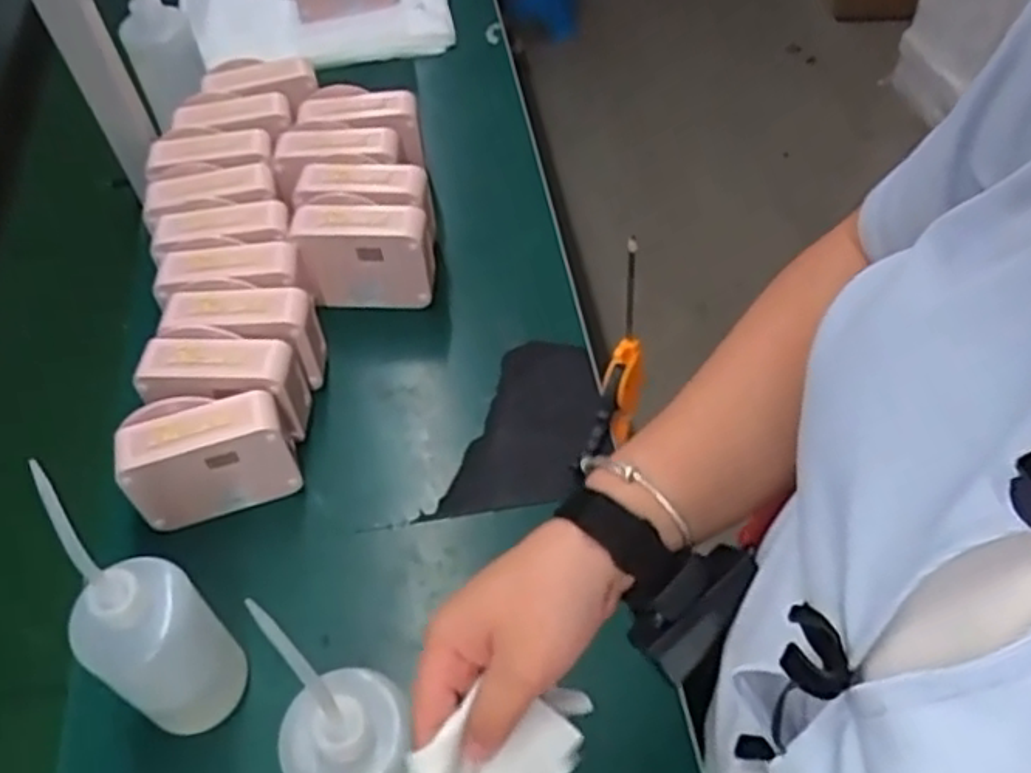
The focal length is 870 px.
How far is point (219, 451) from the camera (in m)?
0.677
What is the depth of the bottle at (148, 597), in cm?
55.8
